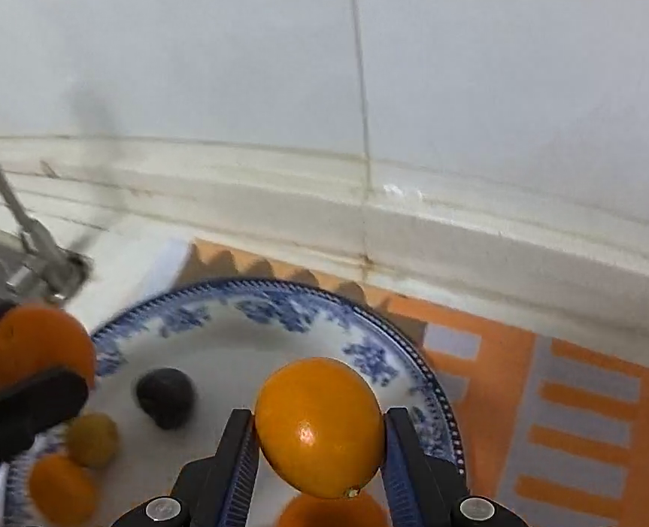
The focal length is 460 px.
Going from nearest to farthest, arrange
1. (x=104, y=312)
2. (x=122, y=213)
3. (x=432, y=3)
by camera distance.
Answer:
(x=432, y=3), (x=104, y=312), (x=122, y=213)

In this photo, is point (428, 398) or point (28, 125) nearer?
point (428, 398)

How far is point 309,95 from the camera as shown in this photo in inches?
9.11

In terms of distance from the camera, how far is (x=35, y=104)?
334 millimetres

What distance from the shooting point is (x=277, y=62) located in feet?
0.737

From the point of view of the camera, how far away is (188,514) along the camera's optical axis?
2.91 inches

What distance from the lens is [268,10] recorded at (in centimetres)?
20.4

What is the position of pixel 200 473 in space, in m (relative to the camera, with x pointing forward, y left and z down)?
(0.089, 0.027, 0.045)

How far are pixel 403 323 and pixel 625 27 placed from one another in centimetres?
17.6

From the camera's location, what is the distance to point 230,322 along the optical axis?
24.3 centimetres

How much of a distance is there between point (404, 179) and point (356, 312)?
7.5 centimetres

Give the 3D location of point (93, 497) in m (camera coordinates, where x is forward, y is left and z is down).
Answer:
(0.169, 0.104, 0.103)

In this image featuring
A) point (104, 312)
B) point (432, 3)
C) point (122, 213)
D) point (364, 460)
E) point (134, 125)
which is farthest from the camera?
point (122, 213)

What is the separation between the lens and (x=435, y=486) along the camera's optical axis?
0.084 m

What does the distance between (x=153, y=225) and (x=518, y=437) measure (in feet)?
0.930

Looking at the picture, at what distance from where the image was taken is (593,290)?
0.696 ft

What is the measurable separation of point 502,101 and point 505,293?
0.106m

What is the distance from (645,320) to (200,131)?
287mm

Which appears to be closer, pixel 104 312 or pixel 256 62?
pixel 256 62

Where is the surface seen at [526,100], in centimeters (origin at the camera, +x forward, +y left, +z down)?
(18.2, -8.9, -7.3)

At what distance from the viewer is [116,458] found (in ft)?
0.637

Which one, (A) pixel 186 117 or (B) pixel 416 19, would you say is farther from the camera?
(A) pixel 186 117
